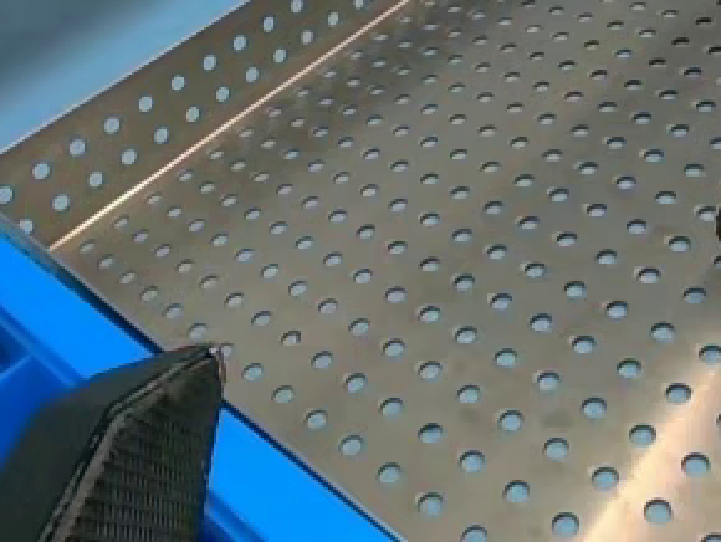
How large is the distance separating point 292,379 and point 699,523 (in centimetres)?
11.2

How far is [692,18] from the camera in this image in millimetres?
338

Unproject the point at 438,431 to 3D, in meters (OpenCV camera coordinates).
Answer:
(0.020, 0.040, 0.244)

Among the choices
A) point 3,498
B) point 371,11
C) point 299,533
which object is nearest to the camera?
point 3,498

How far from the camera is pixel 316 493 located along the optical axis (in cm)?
17.9

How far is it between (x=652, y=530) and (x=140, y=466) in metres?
0.15

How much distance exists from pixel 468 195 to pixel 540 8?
0.11 m

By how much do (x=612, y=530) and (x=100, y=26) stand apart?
0.36 meters

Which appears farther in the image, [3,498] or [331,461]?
[331,461]

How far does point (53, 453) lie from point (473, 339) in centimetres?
19.1

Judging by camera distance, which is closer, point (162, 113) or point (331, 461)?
point (331, 461)

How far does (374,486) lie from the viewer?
0.24 metres

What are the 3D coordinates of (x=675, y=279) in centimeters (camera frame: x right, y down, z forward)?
(8.4, 0.2, 25.7)

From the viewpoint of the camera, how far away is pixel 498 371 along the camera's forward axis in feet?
0.82

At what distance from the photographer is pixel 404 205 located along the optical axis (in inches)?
12.15

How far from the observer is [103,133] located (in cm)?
35.1

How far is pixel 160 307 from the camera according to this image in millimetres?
306

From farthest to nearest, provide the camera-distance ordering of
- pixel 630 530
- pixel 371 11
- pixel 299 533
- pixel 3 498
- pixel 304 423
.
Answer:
pixel 371 11 > pixel 304 423 > pixel 630 530 > pixel 299 533 > pixel 3 498

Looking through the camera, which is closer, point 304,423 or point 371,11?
point 304,423

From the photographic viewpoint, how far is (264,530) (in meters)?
0.17

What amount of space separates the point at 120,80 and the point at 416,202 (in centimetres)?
12.1

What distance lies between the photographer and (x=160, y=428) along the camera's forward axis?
88mm

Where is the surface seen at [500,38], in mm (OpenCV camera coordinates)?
(53, -87, 360)
